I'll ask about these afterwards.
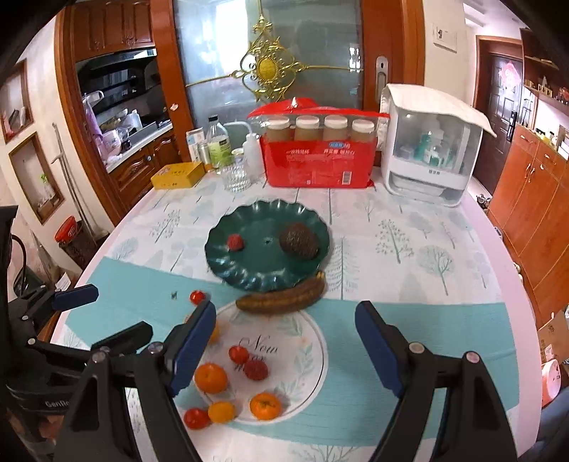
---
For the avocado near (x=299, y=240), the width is 7.2 cm.
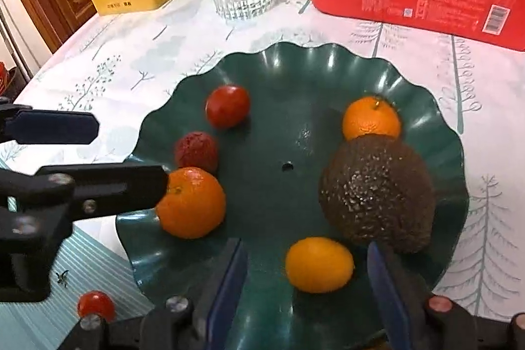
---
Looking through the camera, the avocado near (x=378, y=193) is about 14.5 cm away.
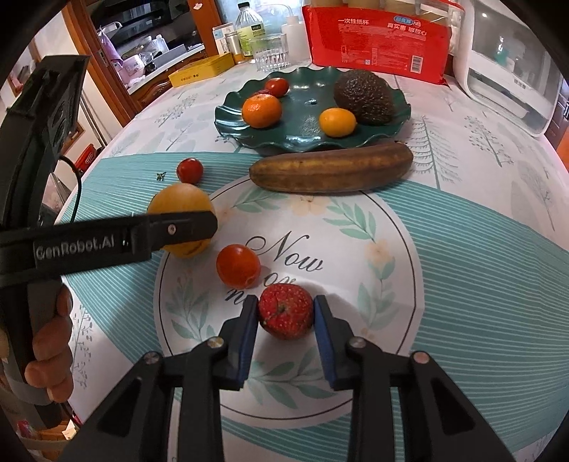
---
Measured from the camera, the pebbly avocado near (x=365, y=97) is 16.8 cm away.
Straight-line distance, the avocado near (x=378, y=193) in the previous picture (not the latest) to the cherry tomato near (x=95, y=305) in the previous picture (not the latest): 19.1 cm.
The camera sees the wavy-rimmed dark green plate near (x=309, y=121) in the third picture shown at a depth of 21.6 cm.
